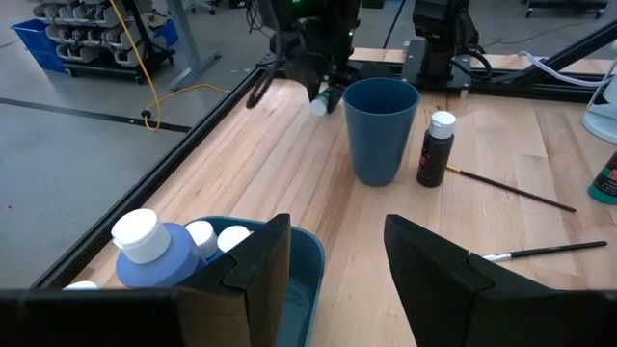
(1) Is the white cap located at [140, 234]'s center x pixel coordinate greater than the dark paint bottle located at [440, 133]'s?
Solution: No
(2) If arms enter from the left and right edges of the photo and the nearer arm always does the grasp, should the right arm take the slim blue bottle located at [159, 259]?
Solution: No
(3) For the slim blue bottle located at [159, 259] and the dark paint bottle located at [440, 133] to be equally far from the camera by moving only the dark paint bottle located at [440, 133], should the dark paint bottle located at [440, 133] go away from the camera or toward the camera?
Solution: Toward the camera
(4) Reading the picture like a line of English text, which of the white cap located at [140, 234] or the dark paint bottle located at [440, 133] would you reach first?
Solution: The white cap
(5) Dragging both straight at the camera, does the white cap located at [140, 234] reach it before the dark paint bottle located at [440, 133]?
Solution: Yes
